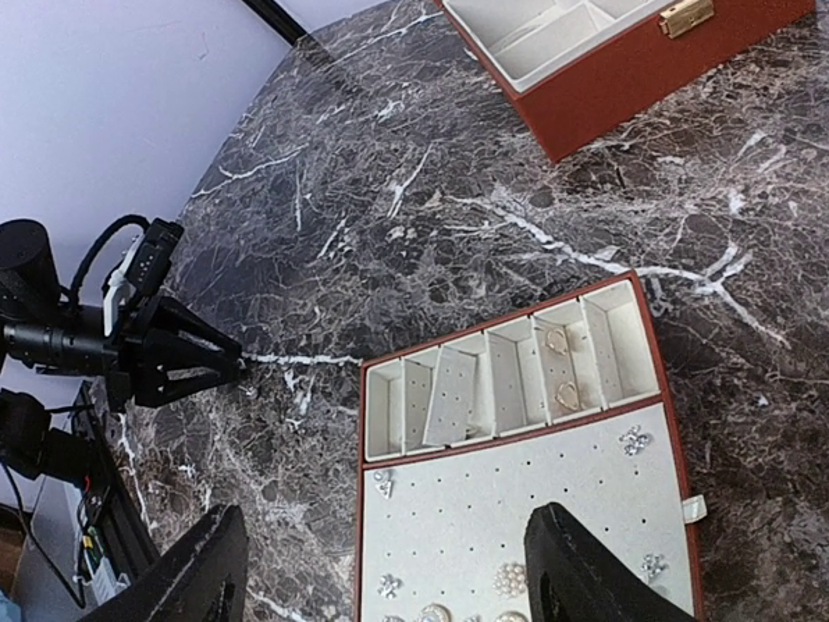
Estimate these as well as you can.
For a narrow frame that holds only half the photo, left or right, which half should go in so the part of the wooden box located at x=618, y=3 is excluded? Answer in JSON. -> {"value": "left"}
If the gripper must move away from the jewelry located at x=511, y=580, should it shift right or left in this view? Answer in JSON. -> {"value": "left"}
